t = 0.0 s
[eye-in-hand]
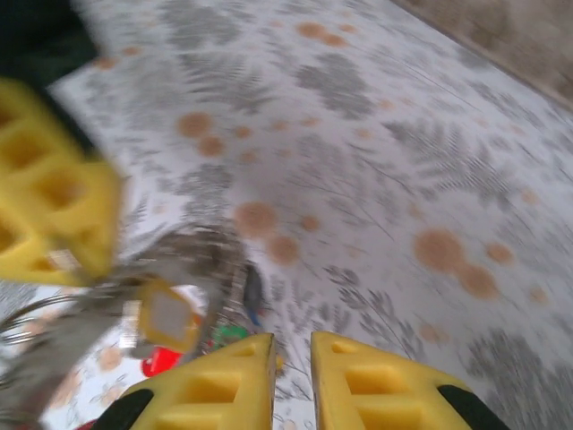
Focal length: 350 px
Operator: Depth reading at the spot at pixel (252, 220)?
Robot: 334 millimeters
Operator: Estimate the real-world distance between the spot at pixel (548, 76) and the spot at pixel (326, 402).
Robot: 553 millimeters
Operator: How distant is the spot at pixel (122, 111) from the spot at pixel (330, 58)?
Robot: 274 millimeters
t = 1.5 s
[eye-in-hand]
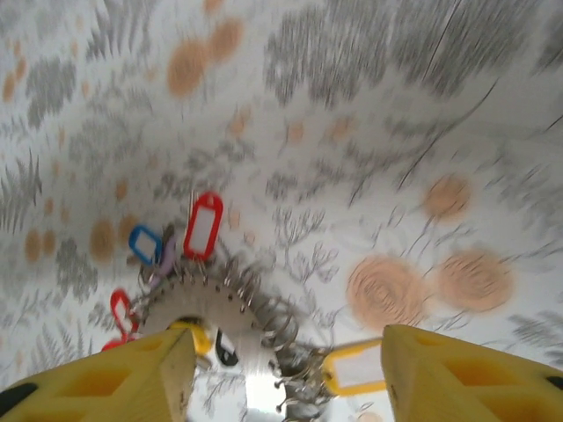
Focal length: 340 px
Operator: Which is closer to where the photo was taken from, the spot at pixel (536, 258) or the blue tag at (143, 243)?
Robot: the spot at pixel (536, 258)
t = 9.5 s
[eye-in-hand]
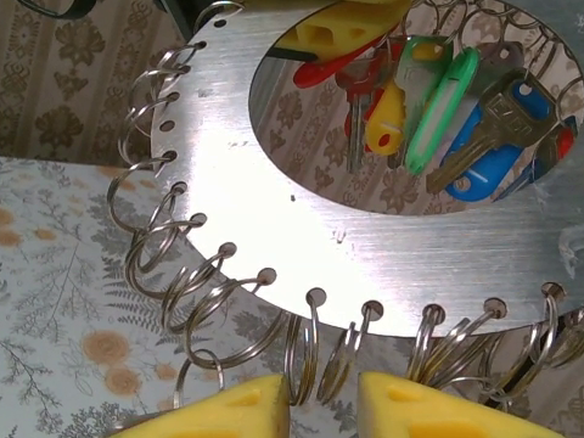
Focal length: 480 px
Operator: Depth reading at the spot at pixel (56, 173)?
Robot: 658 millimeters
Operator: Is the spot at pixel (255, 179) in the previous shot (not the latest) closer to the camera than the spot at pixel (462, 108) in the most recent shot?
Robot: no
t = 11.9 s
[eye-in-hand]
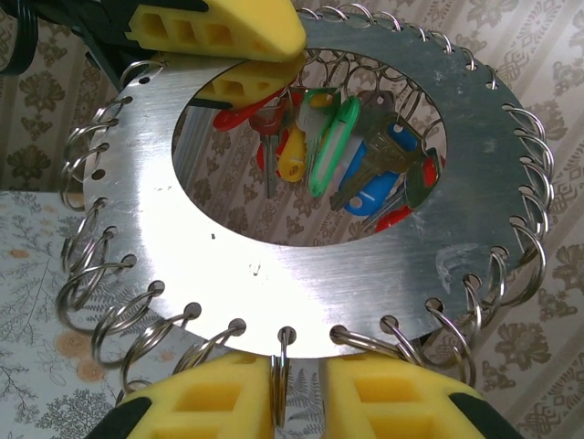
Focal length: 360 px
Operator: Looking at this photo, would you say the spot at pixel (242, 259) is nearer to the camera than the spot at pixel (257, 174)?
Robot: yes
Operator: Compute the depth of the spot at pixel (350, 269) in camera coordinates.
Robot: 85 millimeters
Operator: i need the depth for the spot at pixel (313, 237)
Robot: 705 millimeters
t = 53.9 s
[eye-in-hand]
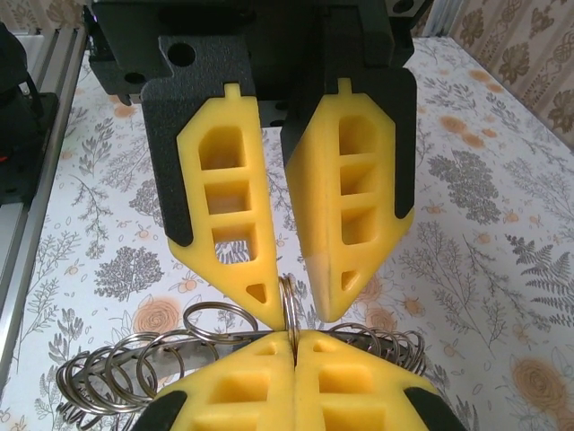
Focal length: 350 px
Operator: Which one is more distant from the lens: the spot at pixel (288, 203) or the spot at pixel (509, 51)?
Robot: the spot at pixel (509, 51)
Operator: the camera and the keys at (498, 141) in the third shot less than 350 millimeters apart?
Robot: yes
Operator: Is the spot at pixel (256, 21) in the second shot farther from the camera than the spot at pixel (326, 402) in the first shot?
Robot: yes
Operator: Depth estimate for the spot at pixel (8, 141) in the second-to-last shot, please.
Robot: 622 millimeters
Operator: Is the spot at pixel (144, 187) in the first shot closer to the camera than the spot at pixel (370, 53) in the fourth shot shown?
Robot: no
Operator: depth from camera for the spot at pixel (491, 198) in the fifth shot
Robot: 439 millimeters
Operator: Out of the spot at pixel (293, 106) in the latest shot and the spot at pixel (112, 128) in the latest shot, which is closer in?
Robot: the spot at pixel (293, 106) in the latest shot
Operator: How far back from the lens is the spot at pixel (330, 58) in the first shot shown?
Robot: 468 millimeters
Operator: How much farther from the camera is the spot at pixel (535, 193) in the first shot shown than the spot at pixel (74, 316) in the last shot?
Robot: 48 millimeters
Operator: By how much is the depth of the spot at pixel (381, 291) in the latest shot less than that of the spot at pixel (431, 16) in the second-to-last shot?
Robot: 221 millimeters
